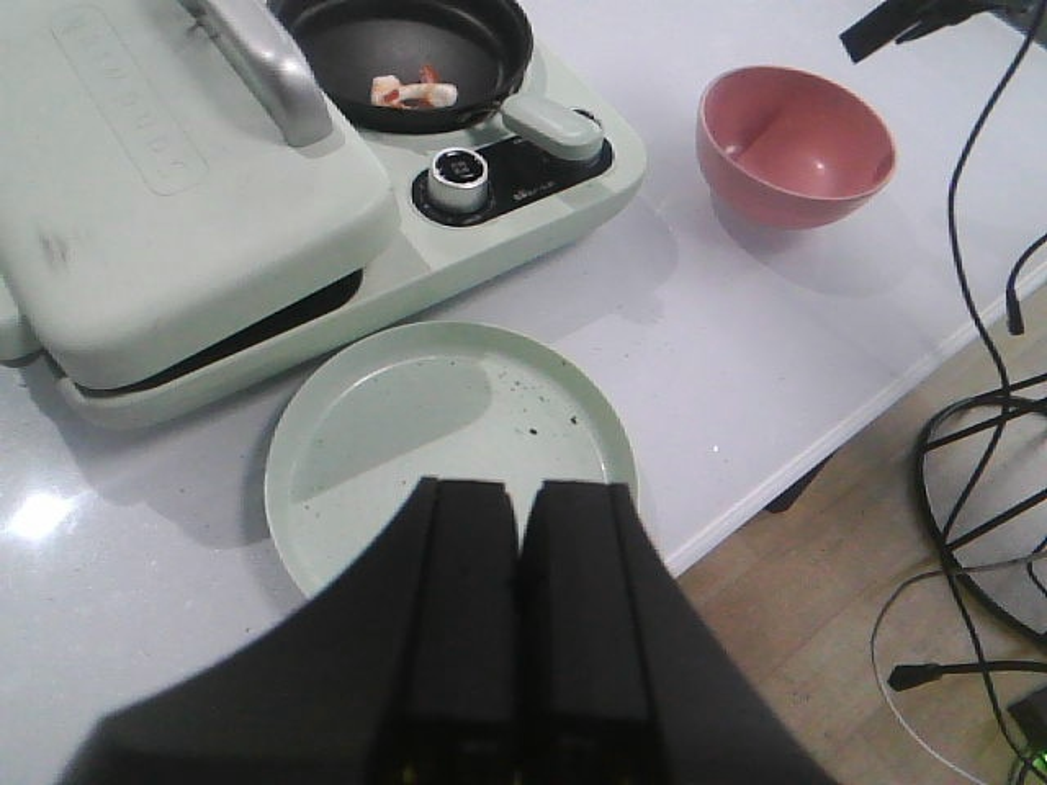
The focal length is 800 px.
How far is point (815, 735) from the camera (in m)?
1.118
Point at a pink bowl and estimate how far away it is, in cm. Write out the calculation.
Pixel: (794, 151)
Endpoints: (697, 148), (894, 148)
Size in pixels = 894 − 697 = 197 px
Real size ≈ 13.6 cm
Distance from the camera = focal length × real size / size in pixels = 800 × 13.6 / 197 = 55.2 cm
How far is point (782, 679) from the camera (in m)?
1.154
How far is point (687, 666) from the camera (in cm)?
7.6
